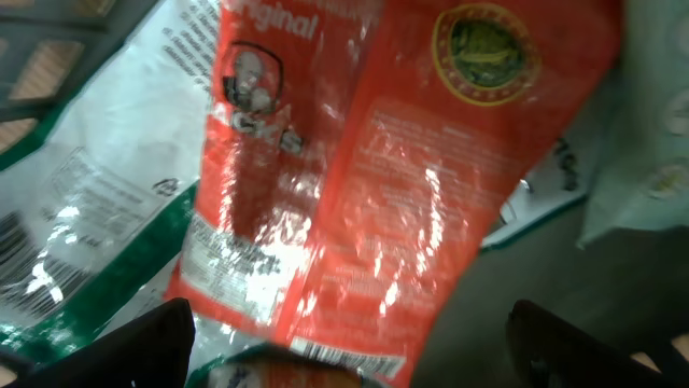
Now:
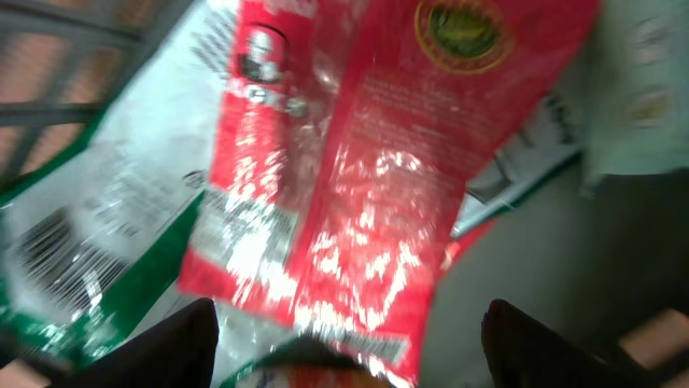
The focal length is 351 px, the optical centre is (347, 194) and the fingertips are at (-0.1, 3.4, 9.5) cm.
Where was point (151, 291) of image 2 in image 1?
[118, 297]
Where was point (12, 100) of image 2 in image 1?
out of view
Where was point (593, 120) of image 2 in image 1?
[602, 174]
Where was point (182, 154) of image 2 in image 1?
[152, 162]
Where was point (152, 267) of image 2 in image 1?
[120, 275]
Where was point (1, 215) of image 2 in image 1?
out of view
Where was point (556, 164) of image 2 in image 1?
[554, 209]
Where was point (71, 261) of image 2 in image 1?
[29, 269]
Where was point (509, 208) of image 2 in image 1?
[489, 249]
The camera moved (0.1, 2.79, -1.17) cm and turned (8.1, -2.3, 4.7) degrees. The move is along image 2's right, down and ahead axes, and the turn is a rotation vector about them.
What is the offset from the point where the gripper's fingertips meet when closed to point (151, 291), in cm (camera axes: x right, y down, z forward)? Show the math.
In image 1: (118, 297)
Lens distortion: small
Corrected for the turn = (118, 297) rotated by (-8.1, 2.3, -4.7) degrees = (137, 369)
Shift in y = 369 - 291 = 78 px
Pixels from centre = 369 - 194 = 175 px
Depth = (focal length * move down - pixels from centre * move ahead) / shift = (351 * 2.79 - 175 * (-1.17)) / 78 = (979.29 - (-204.75)) / 78 = 1184.04 / 78 = 15.2 cm
Right of the camera = (x - centre x) * depth / focal length = (151 - 347) * 15.2 / 351 = -8.5 cm
Down from the camera = (y - centre y) * depth / focal length = (291 - 194) * 15.2 / 351 = 4.2 cm
From the fingertips = (right, down, depth) - fingertips = (-8.5, 4.2, 15.2) - (-0.1, 3.4, 9.5) = (-8.4, 0.8, 5.7) cm
Would closing now pinch that exact spot? no
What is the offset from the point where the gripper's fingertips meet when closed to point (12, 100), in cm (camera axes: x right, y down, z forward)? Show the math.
In image 1: out of view, so can't triangulate
Depth by eye: about 10.9 cm
Right of the camera = (x - centre x) * depth / focal length = (12 - 347) * 10.9 / 351 = -10.4 cm
Down from the camera = (y - centre y) * depth / focal length = (100 - 194) * 10.9 / 351 = -2.9 cm
From the fingertips = (right, down, depth) - fingertips = (-10.4, -2.9, 10.9) - (-0.1, 3.4, 9.5) = (-10.3, -6.3, 1.4) cm
Would closing now pinch that exact spot? no
